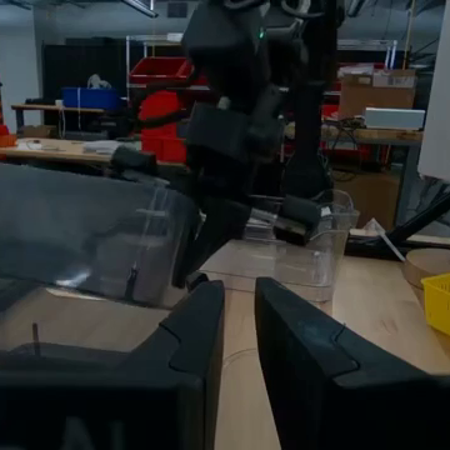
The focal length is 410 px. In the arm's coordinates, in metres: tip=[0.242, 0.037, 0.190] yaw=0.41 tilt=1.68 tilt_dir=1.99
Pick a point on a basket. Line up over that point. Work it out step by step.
Basket: at (63, 238)
Going straight down, the gripper lands: below the image
Error right in the image ≈ -0.110 m
Error up in the image ≈ 0.167 m
Image right, in the arm's axes = (cos(yaw), sin(yaw)) = (cos(0.41), sin(0.41)) = (0.917, 0.399)
Image up, in the arm's axes = (-sin(yaw), cos(yaw)) = (-0.399, 0.917)
Move = error right * image right + error up * image up = -0.110 * (0.917, 0.399) + 0.167 * (-0.399, 0.917) = (-0.168, 0.109) m
New position = tip + move = (0.242, 0.037) + (-0.168, 0.109) = (0.074, 0.146) m
Distance to move = sqrt((-0.168)^2 + 0.109^2) = 0.200 m
Lined up already (within 0.02 m)? 0.200 >= 0.02, so no
